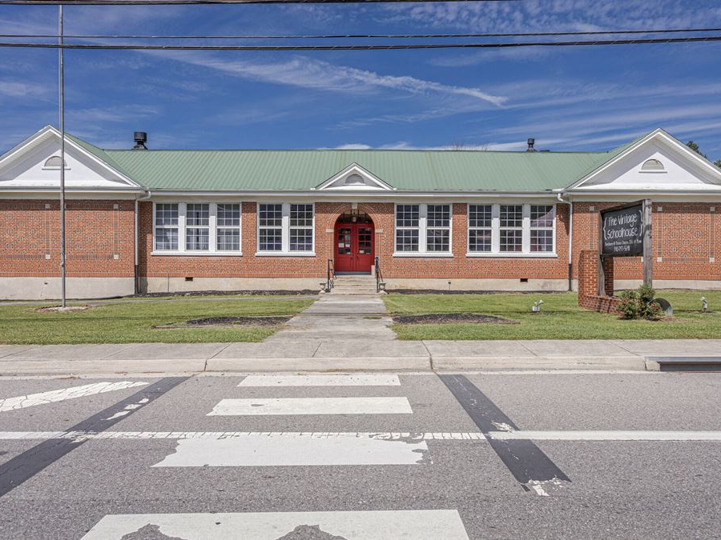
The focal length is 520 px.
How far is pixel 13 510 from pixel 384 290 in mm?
19744

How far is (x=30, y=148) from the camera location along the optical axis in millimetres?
22268

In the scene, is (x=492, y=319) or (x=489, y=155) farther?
(x=489, y=155)

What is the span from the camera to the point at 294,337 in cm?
1022

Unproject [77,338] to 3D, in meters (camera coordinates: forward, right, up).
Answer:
(10.07, -5.50, -1.32)

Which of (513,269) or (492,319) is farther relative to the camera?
(513,269)

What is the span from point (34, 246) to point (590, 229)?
81.1ft

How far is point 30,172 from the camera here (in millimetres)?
22550

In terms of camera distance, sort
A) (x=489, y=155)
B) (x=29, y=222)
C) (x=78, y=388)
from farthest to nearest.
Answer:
(x=489, y=155)
(x=29, y=222)
(x=78, y=388)

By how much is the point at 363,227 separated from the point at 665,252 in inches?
536

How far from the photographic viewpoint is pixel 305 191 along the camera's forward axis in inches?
902

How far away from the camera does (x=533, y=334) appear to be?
33.0ft

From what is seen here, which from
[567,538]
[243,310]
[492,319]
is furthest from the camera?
[243,310]

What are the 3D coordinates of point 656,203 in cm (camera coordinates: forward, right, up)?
(2299, 1320, 296)

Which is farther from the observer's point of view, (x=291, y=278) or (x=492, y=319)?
(x=291, y=278)

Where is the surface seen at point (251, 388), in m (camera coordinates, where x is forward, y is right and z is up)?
(6.79, -1.42, -1.55)

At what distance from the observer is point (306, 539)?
304cm

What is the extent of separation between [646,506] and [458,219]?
20667mm

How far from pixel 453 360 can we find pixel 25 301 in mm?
20828

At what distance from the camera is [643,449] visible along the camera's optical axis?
4.47 metres

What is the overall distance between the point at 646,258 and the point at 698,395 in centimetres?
773

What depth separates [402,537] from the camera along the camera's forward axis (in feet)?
10.1

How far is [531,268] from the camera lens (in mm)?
23457
